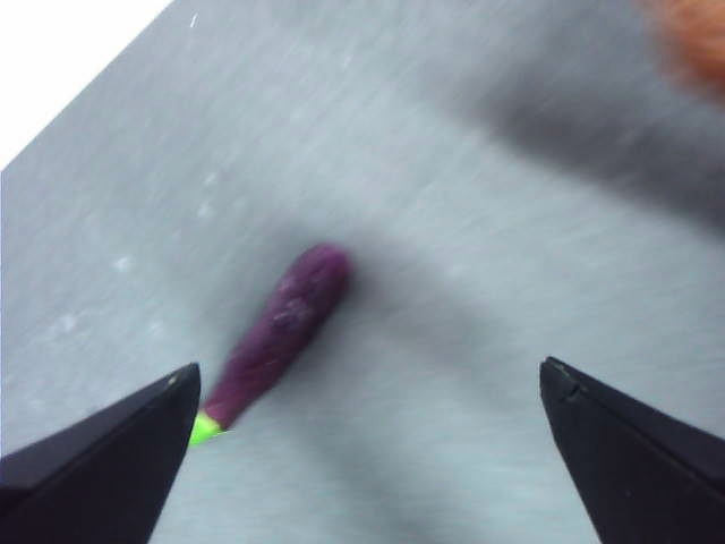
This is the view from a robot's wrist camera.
Prompt: What's the camera's distance to the eggplant at column 278, row 333?
(1) 7.7 inches (2) 13.6 inches
Response: 2

Prompt: distance from camera to the spot at column 90, row 441?
(1) 3.5 inches (2) 6.5 inches (3) 1.9 inches
Response: 1

Prompt: Roughly how much farther back than the spot at column 333, row 349 is the spot at column 162, row 31?
(1) 13.8 inches (2) 6.5 inches
Response: 2

Prompt: whats closer to the camera the spot at column 646, row 383 or the spot at column 163, row 145
(1) the spot at column 646, row 383 (2) the spot at column 163, row 145
Response: 1

Prompt: Guess how far the spot at column 197, row 25 is from the lens.
(1) 7.7 inches (2) 20.6 inches (3) 4.7 inches (4) 12.6 inches
Response: 2

Prompt: So how far away from us is the spot at column 239, row 249 in this picture?
(1) 16.4 inches (2) 30.2 inches
Response: 1

